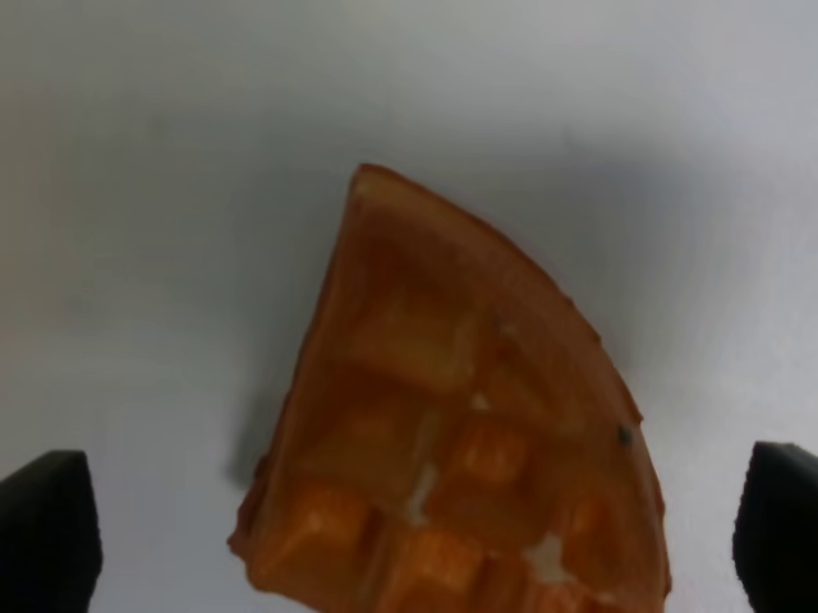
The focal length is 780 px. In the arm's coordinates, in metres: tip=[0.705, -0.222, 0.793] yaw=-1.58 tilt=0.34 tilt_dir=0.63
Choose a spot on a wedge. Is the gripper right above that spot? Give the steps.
Wedge: pixel (460, 447)
Where the gripper would land: (435, 480)
Offset right in the picture: about 0.004 m
Offset up in the picture: about 0.006 m
Picture right, in the arm's axes = (cos(yaw), sin(yaw)) = (cos(-1.58), sin(-1.58)) = (-0.009, -1.000)
Picture up, in the arm's axes = (-sin(yaw), cos(yaw)) = (1.000, -0.009)
Move = offset right * picture right + offset up * picture up = 0.004 * (-0.009, -1.000) + 0.006 * (1.000, -0.009) = (0.006, -0.004) m
Goal = tip + move = (0.705, -0.222) + (0.006, -0.004) = (0.711, -0.226) m
Length of the move = sqrt(0.006^2 + (-0.004)^2) = 0.007 m
Lined up (within 0.02 m)? 0.007 < 0.02, so yes
